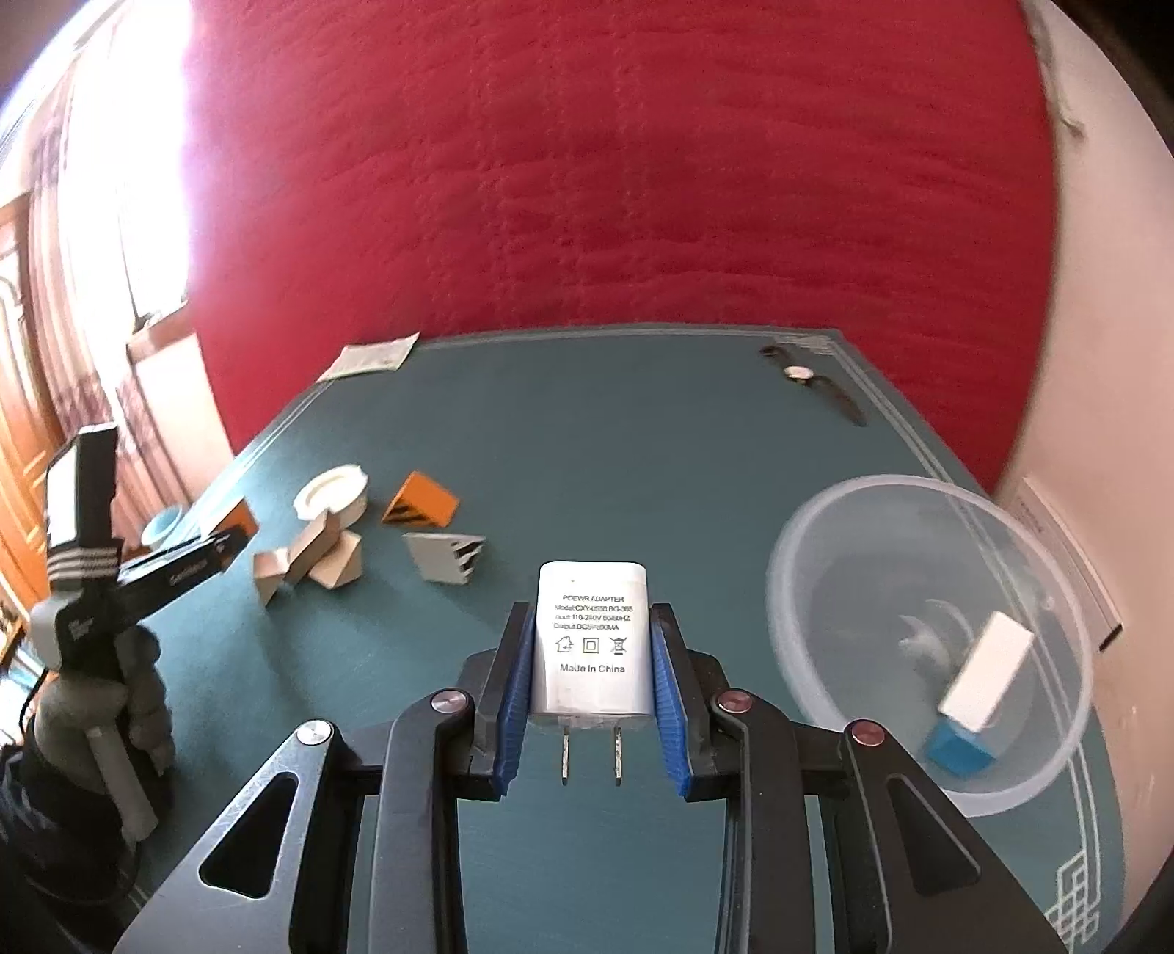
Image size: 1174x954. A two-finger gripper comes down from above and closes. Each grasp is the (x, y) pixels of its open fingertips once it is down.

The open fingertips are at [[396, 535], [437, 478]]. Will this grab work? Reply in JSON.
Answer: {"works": true}

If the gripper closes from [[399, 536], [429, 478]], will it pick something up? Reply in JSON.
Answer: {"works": true}

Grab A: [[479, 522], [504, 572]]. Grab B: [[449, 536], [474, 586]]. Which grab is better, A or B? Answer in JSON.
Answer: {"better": "B", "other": "misses"}

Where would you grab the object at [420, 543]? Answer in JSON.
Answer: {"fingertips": [[393, 566], [495, 564]]}

